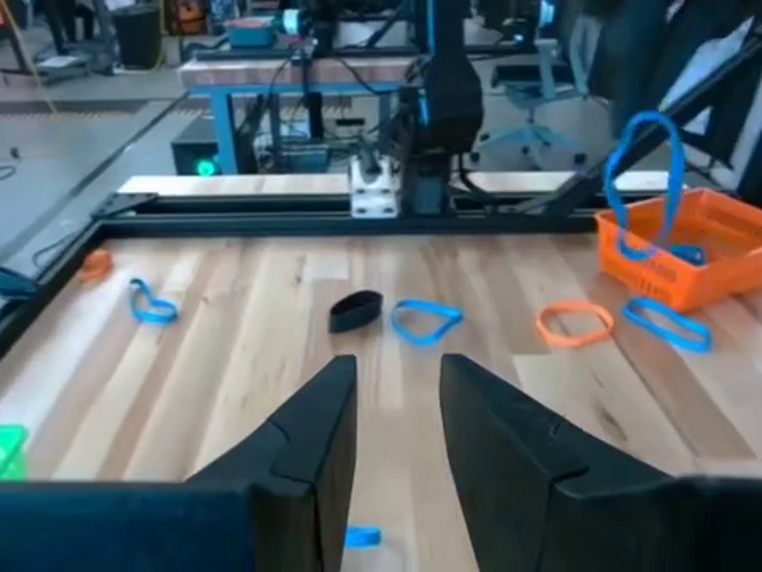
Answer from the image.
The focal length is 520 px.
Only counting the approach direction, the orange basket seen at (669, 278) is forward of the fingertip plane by 0.311 m.
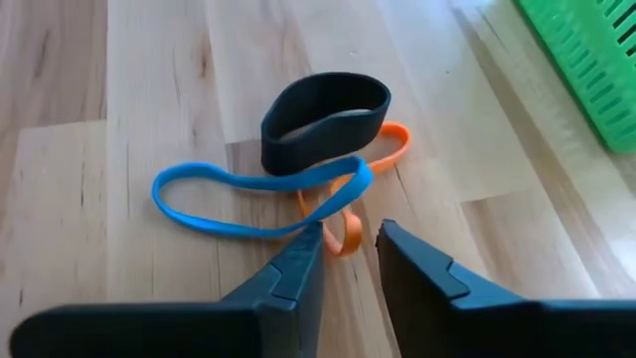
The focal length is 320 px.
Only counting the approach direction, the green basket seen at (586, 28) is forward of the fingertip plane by 0.074 m.
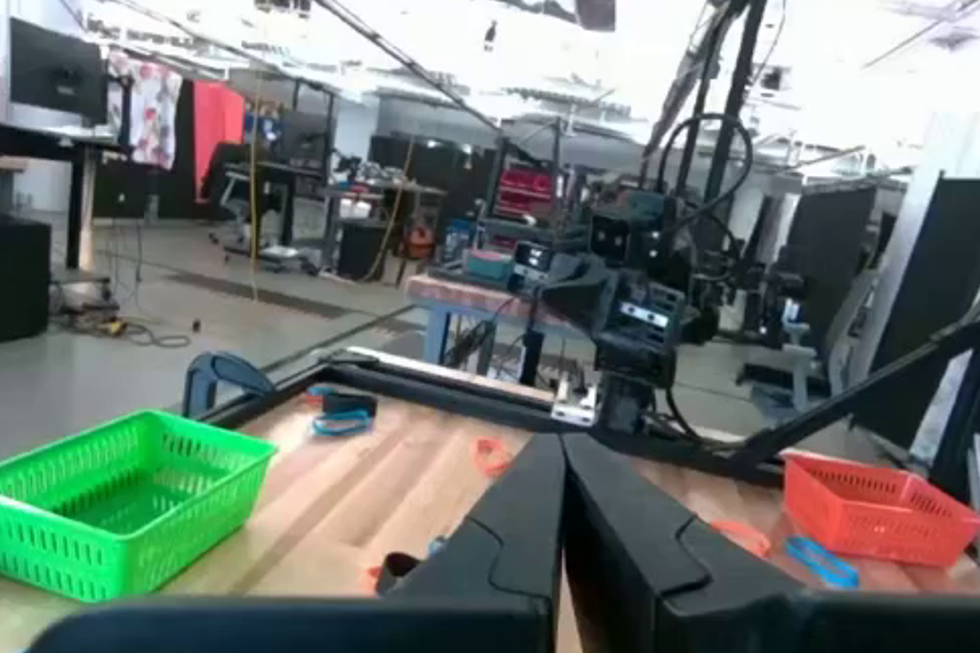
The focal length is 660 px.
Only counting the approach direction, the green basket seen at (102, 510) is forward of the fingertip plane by 0.279 m.
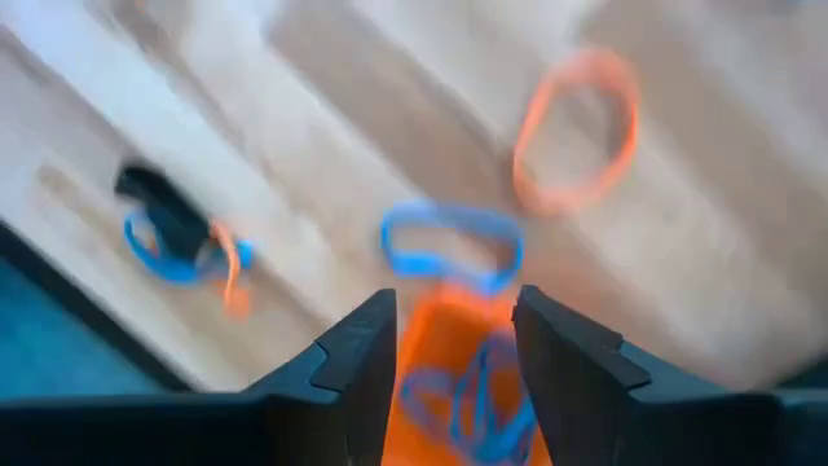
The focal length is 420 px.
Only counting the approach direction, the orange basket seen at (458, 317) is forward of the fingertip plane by 0.096 m.
